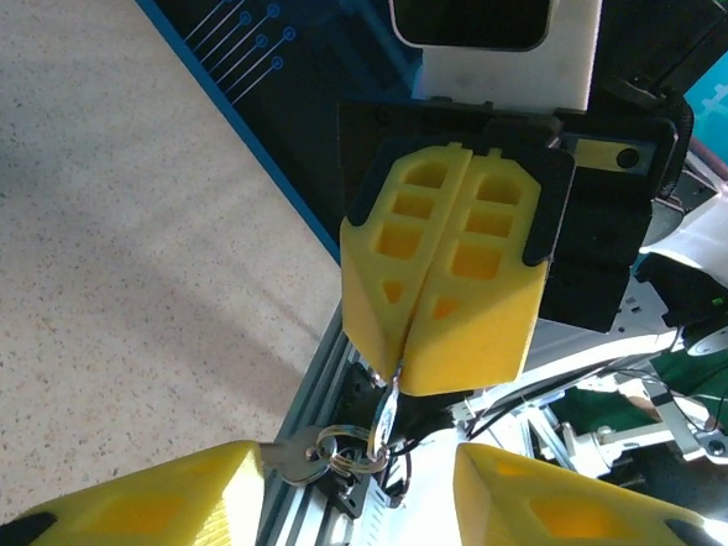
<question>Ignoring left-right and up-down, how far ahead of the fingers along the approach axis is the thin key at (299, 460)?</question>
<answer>25.3 cm</answer>
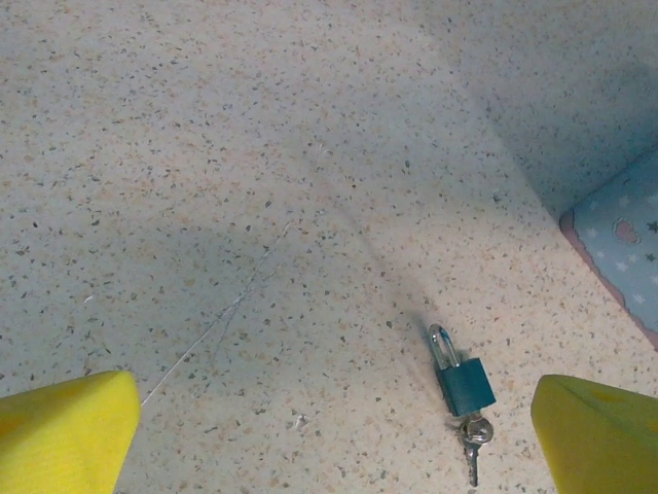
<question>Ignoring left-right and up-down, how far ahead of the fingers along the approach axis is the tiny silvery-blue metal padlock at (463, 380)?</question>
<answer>8.8 cm</answer>
